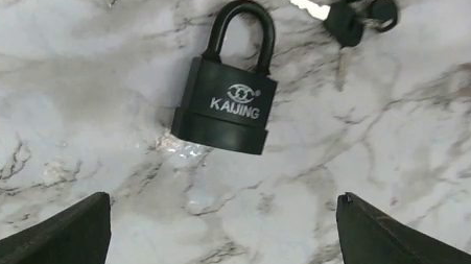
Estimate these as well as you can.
how far in front of the tool tip is the key at (342, 23), along the approach
[m] Answer: 0.158 metres
Quick check: fingertips to the black padlock at (224, 110), along the approach axis, how far, in m? Answer: 0.087 metres
Which direction, left or right, aligns the end effector with the key at (342, 23)? Answer: right
The black padlock at (224, 110) sideways from the fingers: how far, in m? Answer: 0.004 metres to the left
